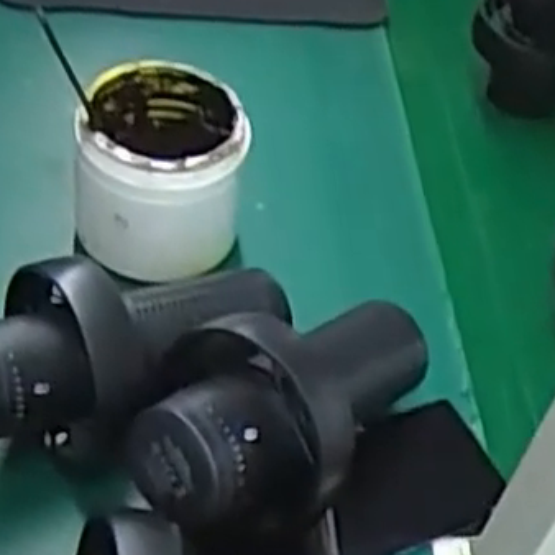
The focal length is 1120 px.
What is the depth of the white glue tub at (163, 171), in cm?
65.3
